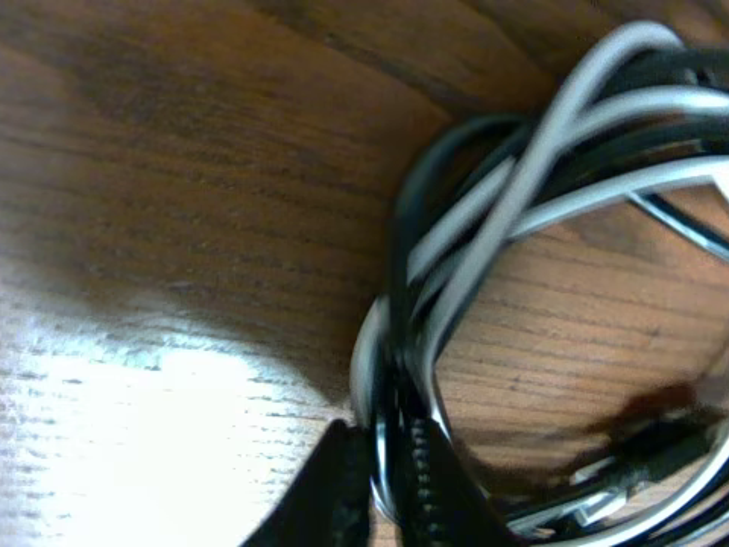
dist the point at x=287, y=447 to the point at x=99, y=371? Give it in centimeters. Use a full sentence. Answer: The point at x=99, y=371 lies at a distance from the point at x=287, y=447 of about 4 cm.
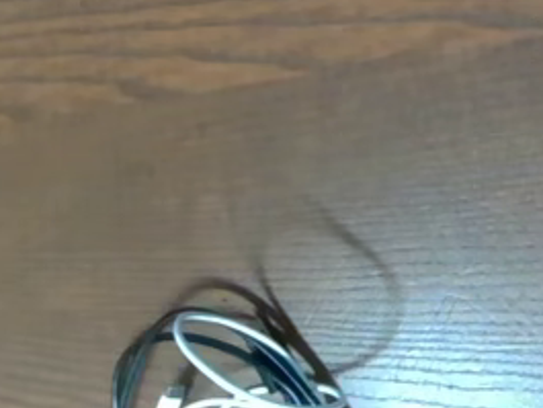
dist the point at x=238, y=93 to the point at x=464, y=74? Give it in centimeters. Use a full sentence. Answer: The point at x=464, y=74 lies at a distance from the point at x=238, y=93 of about 11 cm.
